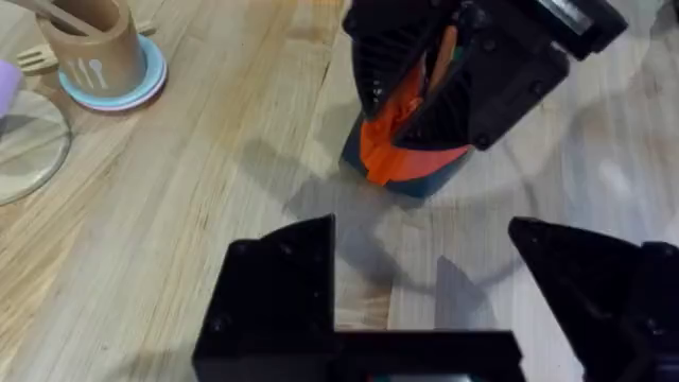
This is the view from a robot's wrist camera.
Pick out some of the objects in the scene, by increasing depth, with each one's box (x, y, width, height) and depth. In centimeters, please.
1. wooden utensil cup: [37, 0, 109, 98], 28.4 cm
2. round wooden coaster: [0, 91, 71, 115], 29.3 cm
3. wooden fork: [16, 21, 141, 55], 32.5 cm
4. light blue plate: [58, 35, 108, 74], 32.8 cm

